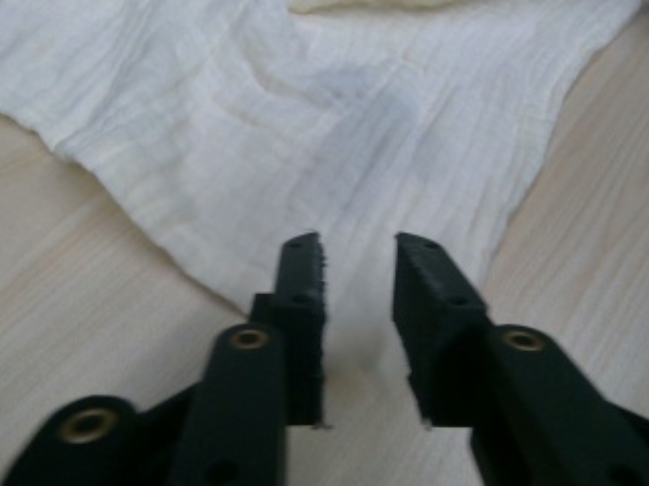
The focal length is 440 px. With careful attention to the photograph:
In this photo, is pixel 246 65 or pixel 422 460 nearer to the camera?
pixel 422 460

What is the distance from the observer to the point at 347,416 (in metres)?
0.14

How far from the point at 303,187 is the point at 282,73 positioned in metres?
0.06

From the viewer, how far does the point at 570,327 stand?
16.4 centimetres

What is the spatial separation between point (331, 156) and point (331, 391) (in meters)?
0.09

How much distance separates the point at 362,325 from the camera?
154 mm

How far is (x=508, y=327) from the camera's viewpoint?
0.242ft

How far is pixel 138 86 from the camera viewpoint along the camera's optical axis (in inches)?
7.37

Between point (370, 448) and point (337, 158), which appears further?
point (337, 158)

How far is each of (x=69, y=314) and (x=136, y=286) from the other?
0.02 m

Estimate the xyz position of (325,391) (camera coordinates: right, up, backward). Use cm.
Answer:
(0.0, -4.8, -14.2)

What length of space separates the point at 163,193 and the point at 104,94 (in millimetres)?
57

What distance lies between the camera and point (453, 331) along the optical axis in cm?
7.6

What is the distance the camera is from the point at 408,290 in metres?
0.10

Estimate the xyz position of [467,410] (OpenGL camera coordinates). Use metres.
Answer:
(0.026, -0.030, -0.079)

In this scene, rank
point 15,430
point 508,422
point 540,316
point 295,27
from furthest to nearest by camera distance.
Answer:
point 295,27 > point 540,316 > point 15,430 > point 508,422

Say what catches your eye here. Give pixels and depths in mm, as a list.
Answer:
- cloth [297, 122]: 189 mm

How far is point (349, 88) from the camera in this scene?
0.20 metres
